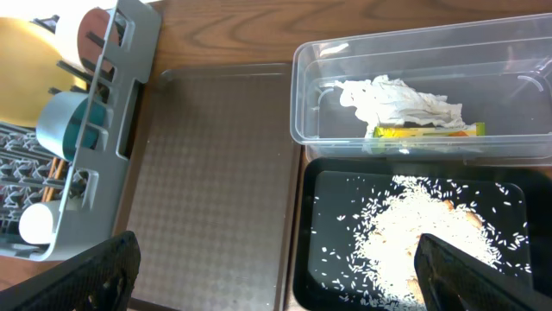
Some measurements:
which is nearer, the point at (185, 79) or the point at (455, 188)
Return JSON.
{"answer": "point at (455, 188)"}
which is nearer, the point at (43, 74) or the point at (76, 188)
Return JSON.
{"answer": "point at (76, 188)"}
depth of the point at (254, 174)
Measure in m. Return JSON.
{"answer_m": 0.428}
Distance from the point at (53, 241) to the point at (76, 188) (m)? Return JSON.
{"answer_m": 0.084}
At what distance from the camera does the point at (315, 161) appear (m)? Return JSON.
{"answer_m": 0.398}
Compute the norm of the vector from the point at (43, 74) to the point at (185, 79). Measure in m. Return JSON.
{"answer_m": 0.254}
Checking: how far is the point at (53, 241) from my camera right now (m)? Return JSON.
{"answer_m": 0.378}
